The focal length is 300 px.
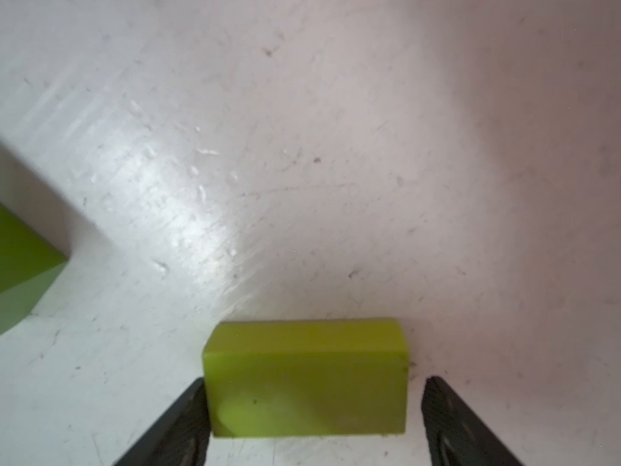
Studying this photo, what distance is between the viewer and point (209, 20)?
75 mm

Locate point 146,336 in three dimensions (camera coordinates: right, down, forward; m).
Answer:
(-0.055, 0.032, 0.104)

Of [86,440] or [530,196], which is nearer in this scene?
[530,196]

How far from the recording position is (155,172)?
0.087 metres

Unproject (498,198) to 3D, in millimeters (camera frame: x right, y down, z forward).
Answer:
(56, -10, 86)

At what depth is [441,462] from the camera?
8.4cm

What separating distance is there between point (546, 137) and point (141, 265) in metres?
0.126

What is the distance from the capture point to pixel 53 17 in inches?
3.01

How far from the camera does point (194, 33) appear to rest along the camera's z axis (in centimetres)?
7.6

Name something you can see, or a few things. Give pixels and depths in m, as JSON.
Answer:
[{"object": "table", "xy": [371, 143], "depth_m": 0.083}, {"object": "lime block", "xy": [306, 354], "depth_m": 0.085}]

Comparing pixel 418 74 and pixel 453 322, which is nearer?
pixel 418 74

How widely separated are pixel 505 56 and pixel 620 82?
33 millimetres

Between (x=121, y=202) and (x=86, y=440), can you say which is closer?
(x=121, y=202)

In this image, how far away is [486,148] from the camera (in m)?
0.082

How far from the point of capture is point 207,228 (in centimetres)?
9.2

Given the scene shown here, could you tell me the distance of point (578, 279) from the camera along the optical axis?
0.303ft

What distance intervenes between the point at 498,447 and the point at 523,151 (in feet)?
0.233

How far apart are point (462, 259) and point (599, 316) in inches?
2.06
